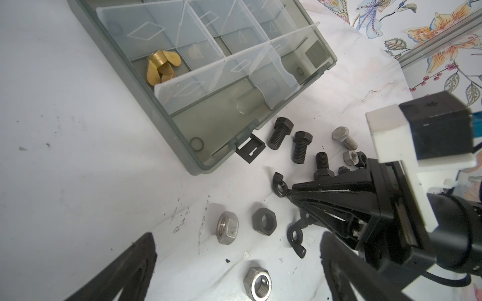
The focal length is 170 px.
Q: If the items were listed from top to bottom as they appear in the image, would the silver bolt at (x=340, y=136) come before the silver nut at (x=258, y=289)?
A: Yes.
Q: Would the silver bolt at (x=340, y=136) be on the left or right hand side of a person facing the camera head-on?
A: Left.
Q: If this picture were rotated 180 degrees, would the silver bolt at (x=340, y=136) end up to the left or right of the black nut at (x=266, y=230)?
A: Left.
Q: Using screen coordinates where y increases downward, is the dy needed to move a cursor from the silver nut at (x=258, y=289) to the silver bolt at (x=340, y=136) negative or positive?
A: Negative.
